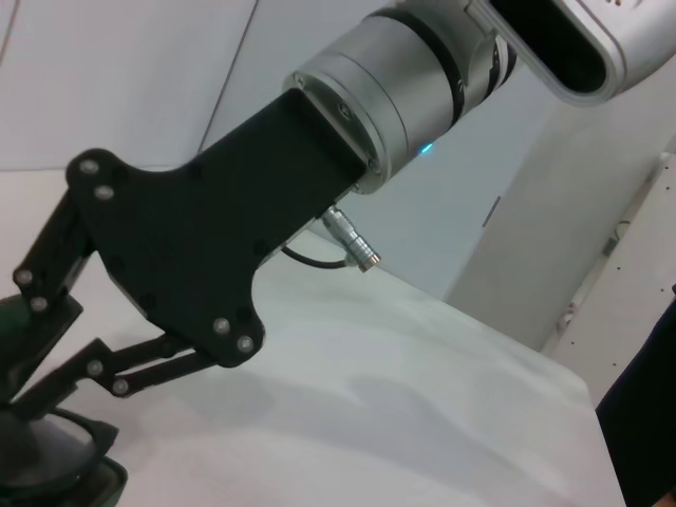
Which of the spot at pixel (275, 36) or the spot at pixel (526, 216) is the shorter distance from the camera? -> Closer: the spot at pixel (275, 36)
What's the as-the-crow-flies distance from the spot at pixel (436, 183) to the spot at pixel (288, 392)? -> I get 44.3cm.
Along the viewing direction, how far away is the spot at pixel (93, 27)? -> About 57.5cm from the camera.
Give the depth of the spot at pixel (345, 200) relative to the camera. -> Estimated at 84.1cm.
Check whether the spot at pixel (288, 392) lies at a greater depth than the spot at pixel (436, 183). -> No
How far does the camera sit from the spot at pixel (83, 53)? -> Approximately 57.9cm.
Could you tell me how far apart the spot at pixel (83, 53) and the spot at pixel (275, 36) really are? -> roughly 31.6cm
